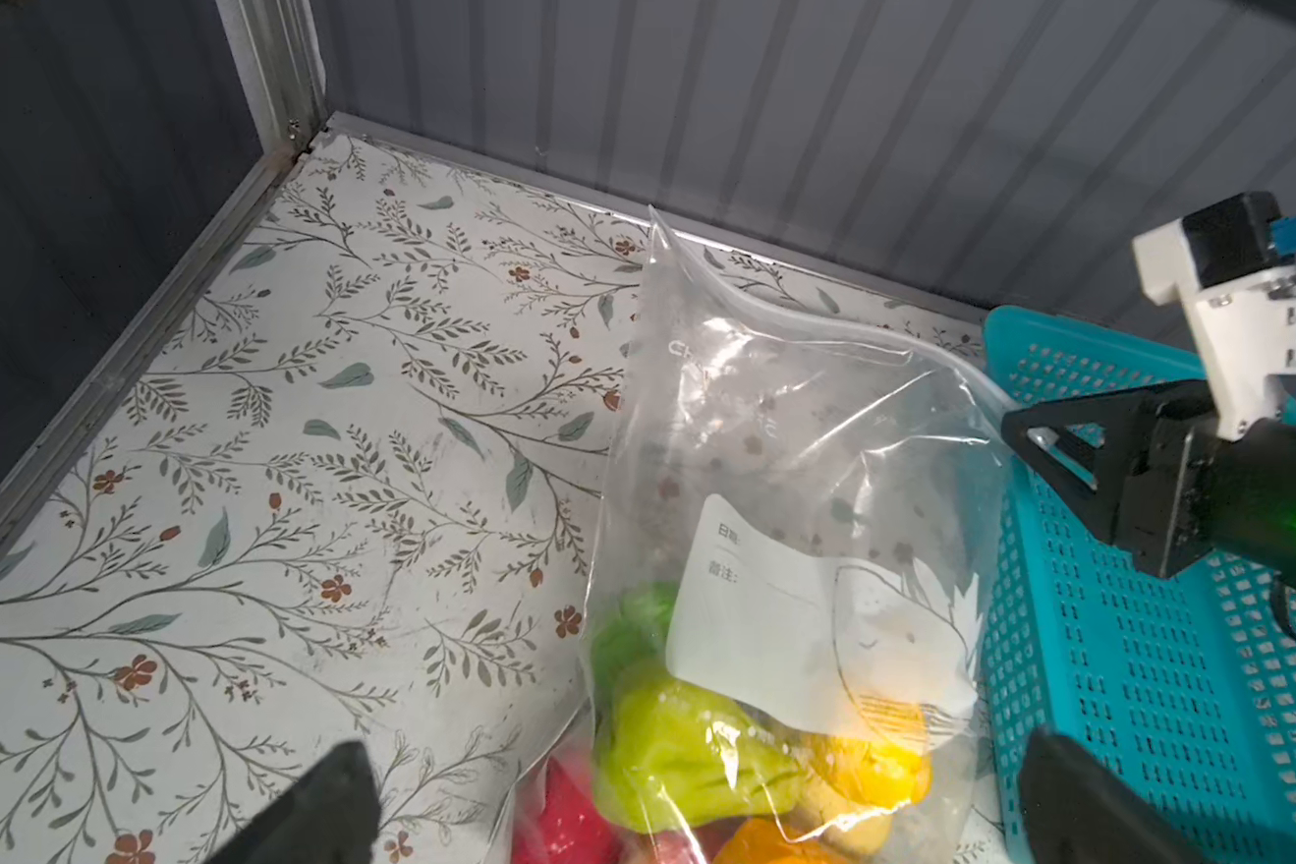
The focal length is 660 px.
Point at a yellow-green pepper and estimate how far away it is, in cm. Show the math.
Pixel: (690, 763)
Opposite edges: (600, 723), (775, 814)
Size in pixels = √((775 − 600)² + (814 − 723)²) = 197 px
True size ≈ 7.9 cm
Distance from the camera = focal length × true size / size in pixels = 660 × 7.9 / 197 = 26.5 cm
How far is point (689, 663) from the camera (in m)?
0.261
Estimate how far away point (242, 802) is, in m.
0.307
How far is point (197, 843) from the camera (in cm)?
29.6
